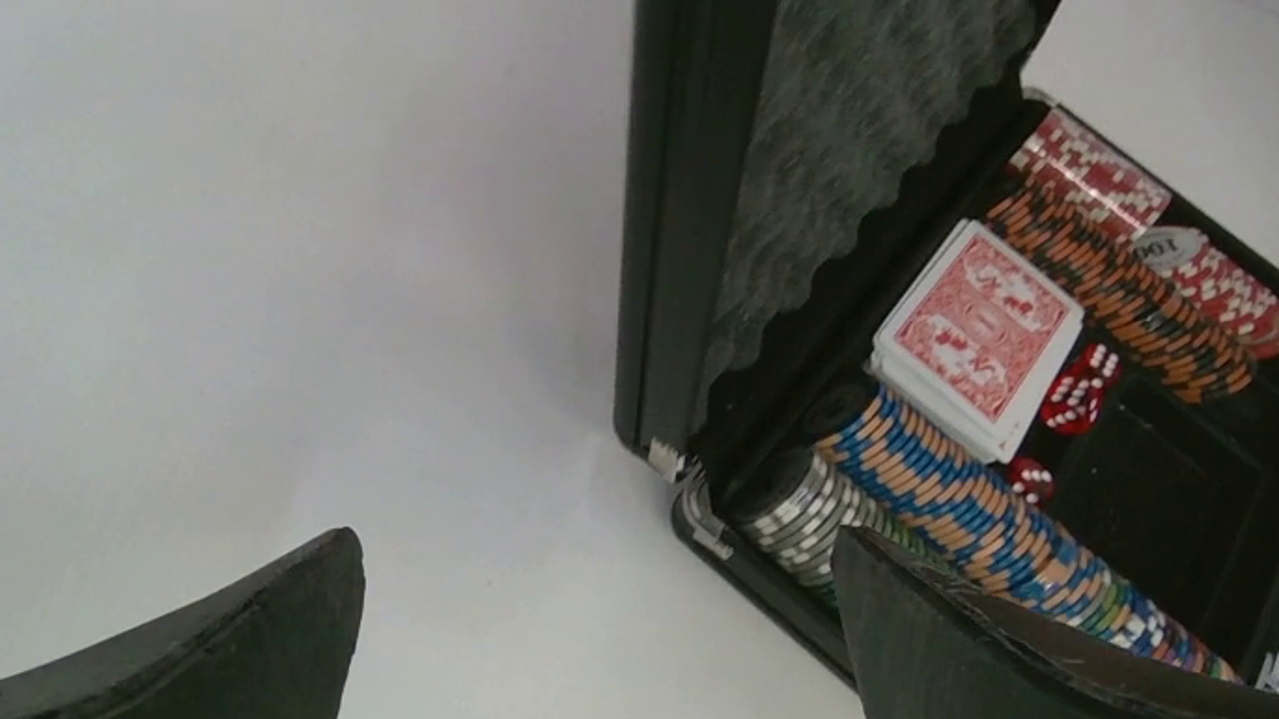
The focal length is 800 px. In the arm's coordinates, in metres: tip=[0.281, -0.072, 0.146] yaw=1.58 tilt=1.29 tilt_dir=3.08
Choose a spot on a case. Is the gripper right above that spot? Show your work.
Case: pixel (837, 116)
Going straight down, the gripper lands at: (513, 658)
Offset right in the picture ≈ 0.073 m
Offset up in the picture ≈ 0.134 m
Picture right, in the arm's axes = (cos(yaw), sin(yaw)) = (cos(1.58), sin(1.58)) = (-0.009, 1.000)
Picture up, in the arm's axes = (-sin(yaw), cos(yaw)) = (-1.000, -0.009)
Move = offset right · picture right + offset up · picture up = 0.073 · (-0.009, 1.000) + 0.134 · (-1.000, -0.009) = (-0.135, 0.072) m
Goal = tip + move = (0.281, -0.072) + (-0.135, 0.072) = (0.146, 0.000) m
Length of the move = √((-0.135)² + 0.072²) = 0.153 m
Lined up (within 0.02 m)? 0.153 ≥ 0.02, so no
